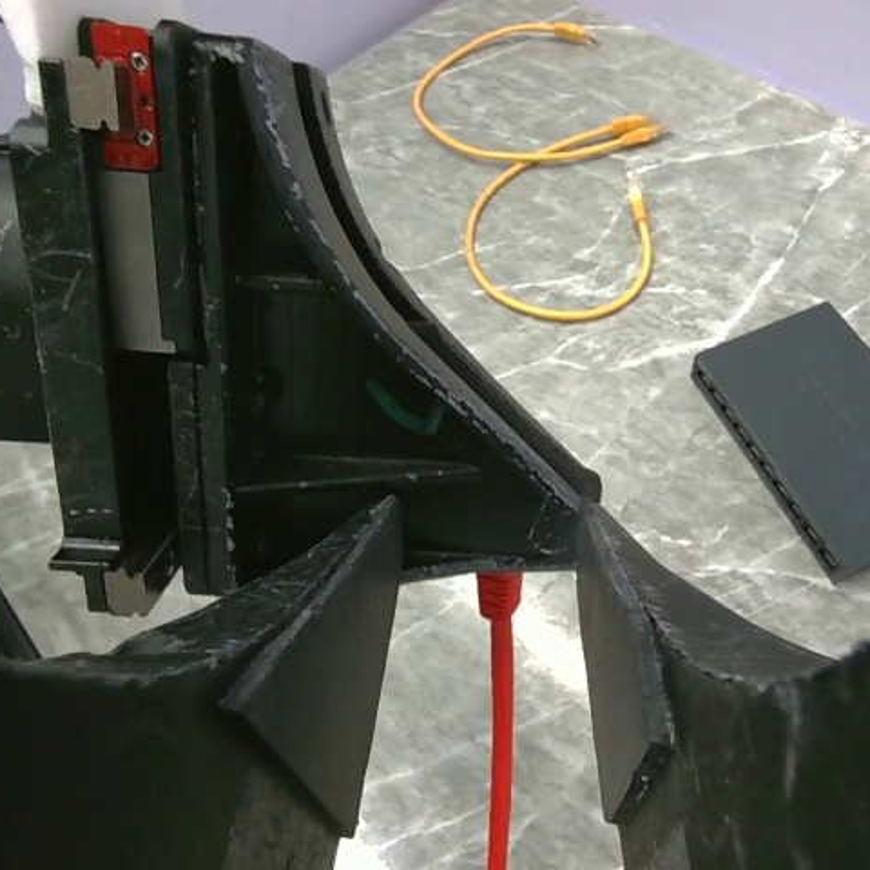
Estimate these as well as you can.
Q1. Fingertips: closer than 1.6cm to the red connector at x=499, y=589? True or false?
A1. False

